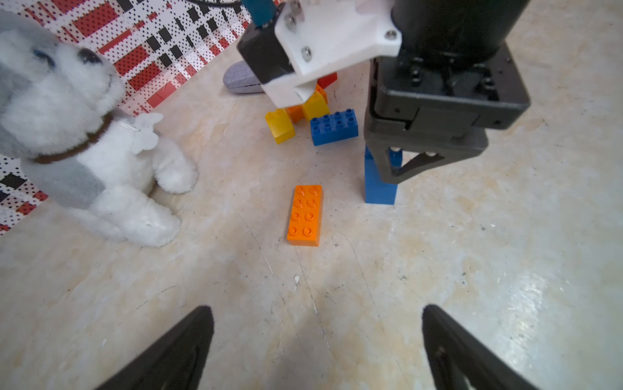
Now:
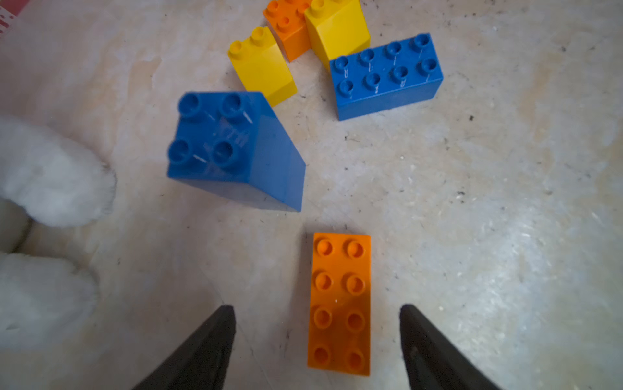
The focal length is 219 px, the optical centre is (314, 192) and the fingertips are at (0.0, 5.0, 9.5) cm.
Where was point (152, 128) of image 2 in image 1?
[221, 152]
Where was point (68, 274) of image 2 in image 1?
[170, 214]
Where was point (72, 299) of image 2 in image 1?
[171, 224]
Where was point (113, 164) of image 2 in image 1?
[198, 168]
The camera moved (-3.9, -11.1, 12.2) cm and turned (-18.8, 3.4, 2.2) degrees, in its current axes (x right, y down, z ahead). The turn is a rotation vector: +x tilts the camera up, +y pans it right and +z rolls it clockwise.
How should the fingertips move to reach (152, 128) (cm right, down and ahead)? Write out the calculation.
In image 1: (221, 152)
Lens distortion: small
Without the rotation = (221, 152) rotated by (18.8, -3.4, -2.2) degrees = (189, 72)
Disparity in y = 72 - 128 = -56 px
Pixels from centre = 72 - 192 = -120 px
Depth = (focal length * move down - pixels from centre * move ahead) / disparity = (219 * (-11.1) - (-120) * 12.2) / (-56) = (-2430.9 - (-1464)) / (-56) = -966.9 / (-56) = 17.3 cm
Right of the camera ≈ -12.9 cm
Down from the camera ≈ -4.7 cm
Offset = (right, down, depth) - fingertips = (-12.9, -4.7, 17.3) - (0.0, 5.0, 9.5) = (-12.9, -9.7, 7.8) cm
Would the fingertips close on that exact spot? no
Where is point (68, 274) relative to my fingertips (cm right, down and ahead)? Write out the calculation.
In image 1: (170, 214)
Lens distortion: small
Without the rotation = (170, 214) rotated by (18.8, -3.4, -2.2) degrees = (147, 147)
Disparity in y = 147 - 274 = -127 px
Pixels from centre = 147 - 192 = -45 px
Depth = (focal length * move down - pixels from centre * move ahead) / disparity = (219 * (-11.1) - (-45) * 12.2) / (-127) = (-2430.9 - (-549)) / (-127) = -1881.9 / (-127) = 14.8 cm
Right of the camera ≈ -16.7 cm
Down from the camera ≈ 5.2 cm
Offset = (right, down, depth) - fingertips = (-16.7, 5.2, 14.8) - (0.0, 5.0, 9.5) = (-16.7, 0.2, 5.3) cm
Would the fingertips close on that exact spot? no
